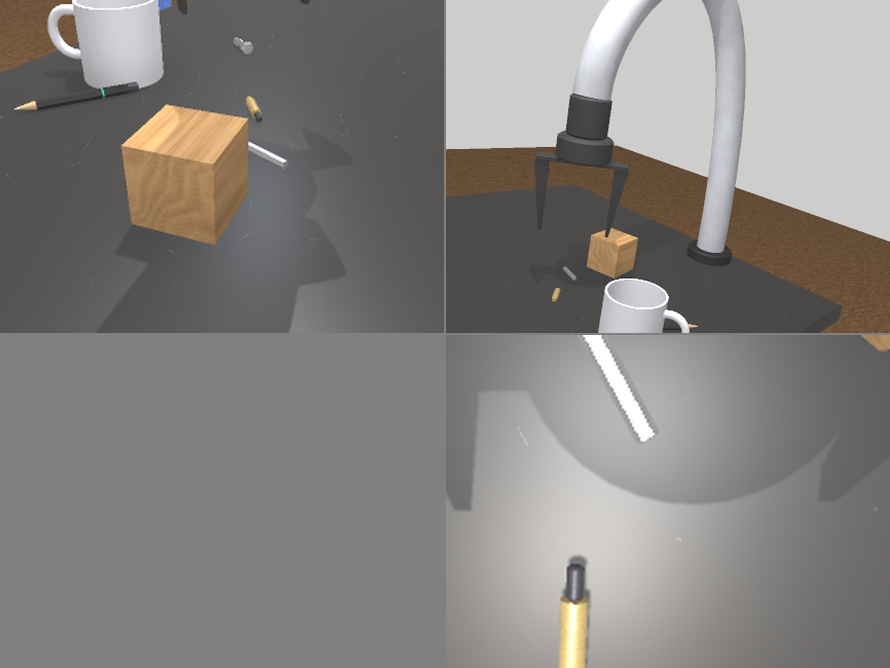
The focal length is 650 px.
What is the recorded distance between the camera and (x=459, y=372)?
0.614 feet

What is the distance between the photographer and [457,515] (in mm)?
195

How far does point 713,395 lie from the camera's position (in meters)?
0.19

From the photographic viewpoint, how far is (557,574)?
0.20 m

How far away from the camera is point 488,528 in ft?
0.64

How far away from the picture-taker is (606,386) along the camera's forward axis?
18.6 centimetres

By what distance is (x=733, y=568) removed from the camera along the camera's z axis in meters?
0.20
